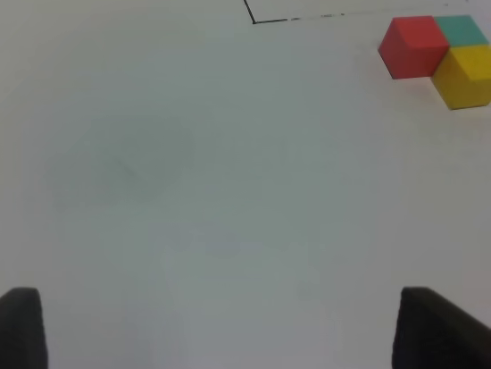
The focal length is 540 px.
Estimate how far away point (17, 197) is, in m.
0.385
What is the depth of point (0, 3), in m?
0.500
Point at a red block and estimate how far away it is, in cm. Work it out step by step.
Position in the image: (414, 47)
Endpoints: (379, 48), (449, 45)
Size in pixels = √((449 - 379)² + (48 - 45)²) = 70 px
Actual size ≈ 5.9 cm
Depth = focal length · actual size / size in pixels = 540 · 5.9 / 70 = 45.5 cm
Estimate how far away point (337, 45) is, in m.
0.499
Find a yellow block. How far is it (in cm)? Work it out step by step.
Position in the image: (461, 77)
Endpoints: (461, 47), (461, 107)
Size in pixels = 107 - 47 = 60 px
Actual size ≈ 4.9 cm
Depth = focal length · actual size / size in pixels = 540 · 4.9 / 60 = 44.1 cm
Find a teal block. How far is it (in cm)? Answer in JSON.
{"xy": [460, 29], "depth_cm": 46.8}
